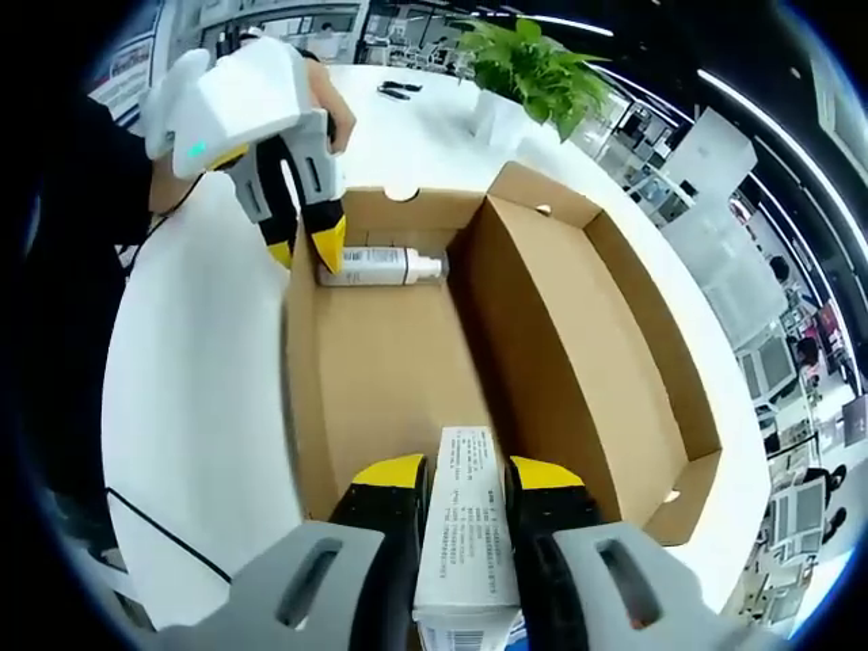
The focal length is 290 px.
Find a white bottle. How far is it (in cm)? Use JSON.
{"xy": [369, 265], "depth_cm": 24.0}
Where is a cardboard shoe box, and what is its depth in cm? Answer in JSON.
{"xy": [549, 345], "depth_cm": 18.9}
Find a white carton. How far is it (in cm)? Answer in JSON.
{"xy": [459, 543], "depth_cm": 7.0}
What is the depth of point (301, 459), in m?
0.113
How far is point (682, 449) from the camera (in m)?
0.191
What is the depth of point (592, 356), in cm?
18.5
